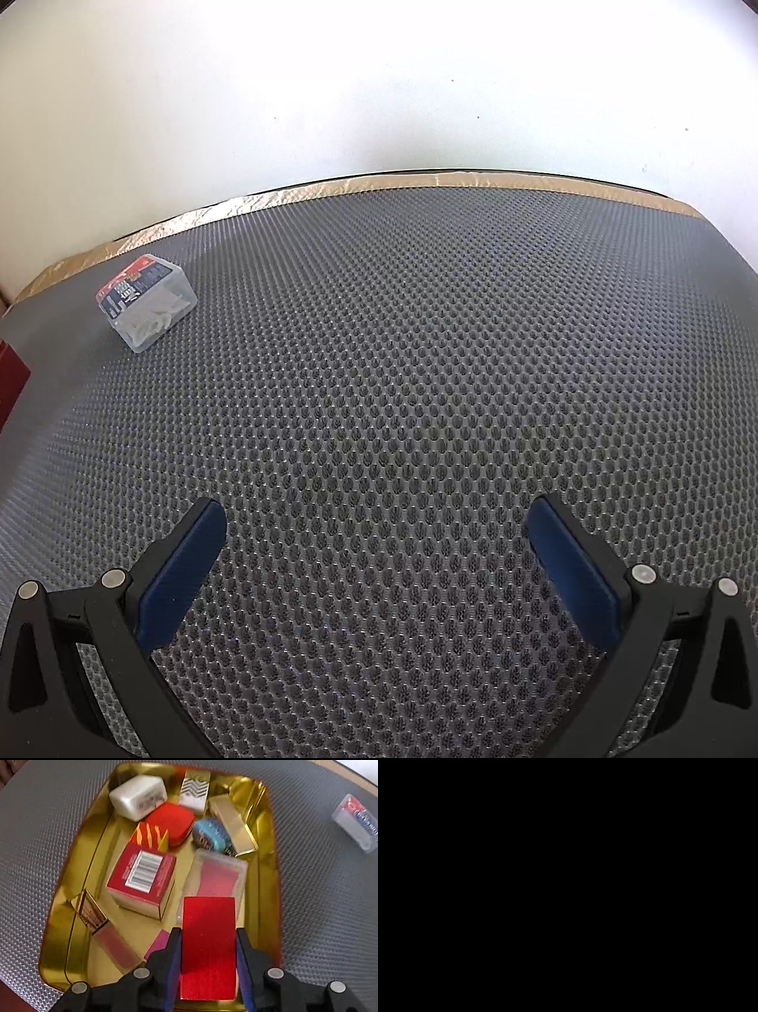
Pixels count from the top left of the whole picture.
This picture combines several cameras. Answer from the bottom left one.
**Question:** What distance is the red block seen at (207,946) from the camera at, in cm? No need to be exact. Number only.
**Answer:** 11

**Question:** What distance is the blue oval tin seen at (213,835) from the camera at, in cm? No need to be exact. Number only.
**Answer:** 20

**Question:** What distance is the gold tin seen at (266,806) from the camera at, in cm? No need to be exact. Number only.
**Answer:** 21

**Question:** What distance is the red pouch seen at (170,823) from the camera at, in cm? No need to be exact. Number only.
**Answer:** 22

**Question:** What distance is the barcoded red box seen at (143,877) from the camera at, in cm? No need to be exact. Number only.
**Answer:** 16

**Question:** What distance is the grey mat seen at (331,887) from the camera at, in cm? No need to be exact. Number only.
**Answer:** 24

